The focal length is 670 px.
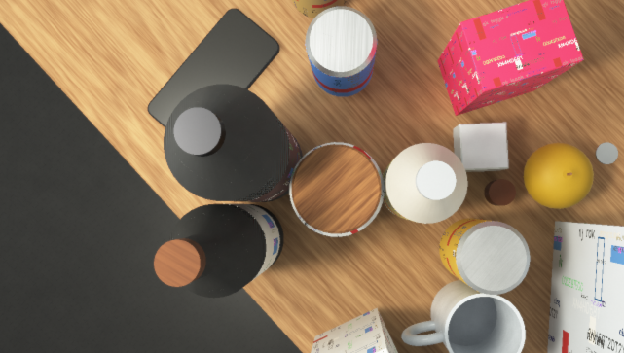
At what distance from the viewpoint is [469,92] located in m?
0.619

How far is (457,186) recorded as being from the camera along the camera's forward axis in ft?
1.804

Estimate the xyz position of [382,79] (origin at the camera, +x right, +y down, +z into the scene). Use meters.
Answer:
(0.077, -0.106, 0.728)

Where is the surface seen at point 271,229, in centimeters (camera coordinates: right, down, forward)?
(-3.9, 5.0, 63.5)

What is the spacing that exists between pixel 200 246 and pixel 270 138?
96 millimetres

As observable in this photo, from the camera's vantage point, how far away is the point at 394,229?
0.720 meters

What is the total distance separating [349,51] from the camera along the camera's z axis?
608 millimetres

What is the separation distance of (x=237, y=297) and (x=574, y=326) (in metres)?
0.949

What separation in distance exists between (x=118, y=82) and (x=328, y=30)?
0.268 m

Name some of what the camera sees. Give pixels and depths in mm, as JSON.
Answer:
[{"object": "bottle", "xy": [230, 146], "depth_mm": 449}, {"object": "can", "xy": [342, 50], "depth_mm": 609}, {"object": "cylinder", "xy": [499, 193], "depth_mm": 691}, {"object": "coin", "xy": [606, 153], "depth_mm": 708}]

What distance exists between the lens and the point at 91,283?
1493 millimetres

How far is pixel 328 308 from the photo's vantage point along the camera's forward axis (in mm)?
721

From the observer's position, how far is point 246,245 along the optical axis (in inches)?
20.63

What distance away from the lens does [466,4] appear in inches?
28.58
